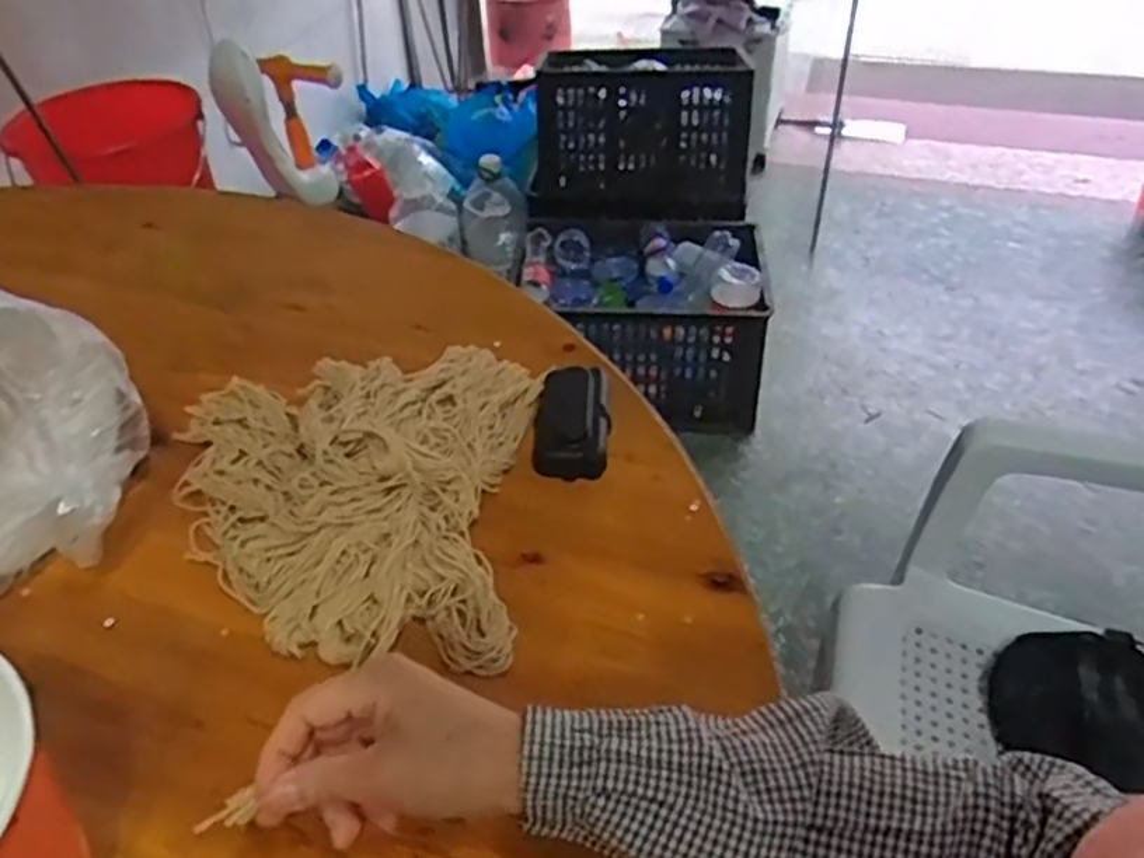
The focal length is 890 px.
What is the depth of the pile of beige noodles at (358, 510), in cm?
60.1
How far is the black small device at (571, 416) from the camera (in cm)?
65.2
